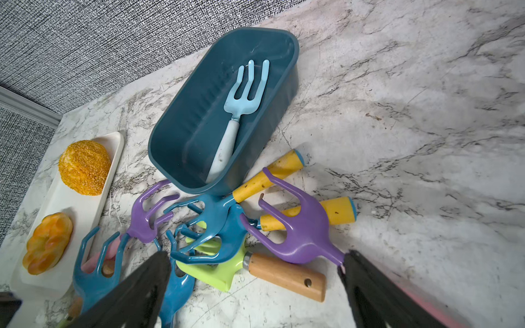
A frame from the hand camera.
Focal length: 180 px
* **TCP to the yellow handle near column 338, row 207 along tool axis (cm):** 8.6
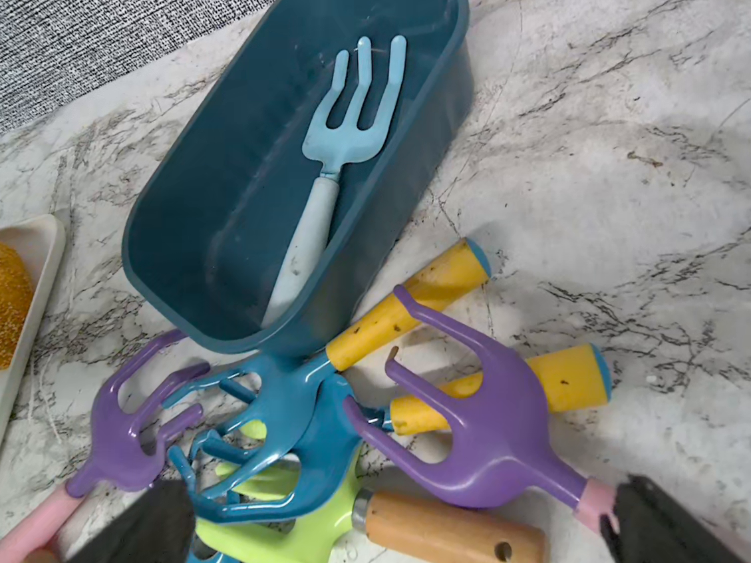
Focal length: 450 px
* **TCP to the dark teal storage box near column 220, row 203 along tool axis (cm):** 25.2
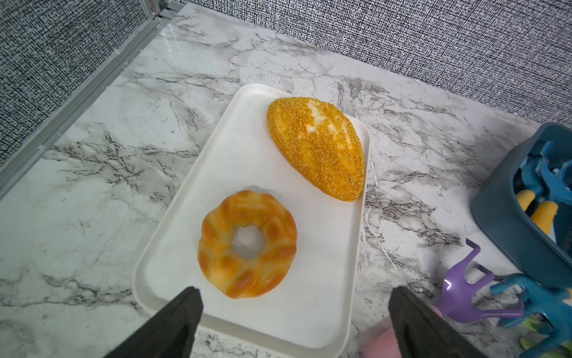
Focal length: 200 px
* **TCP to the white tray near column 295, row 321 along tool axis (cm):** 6.0
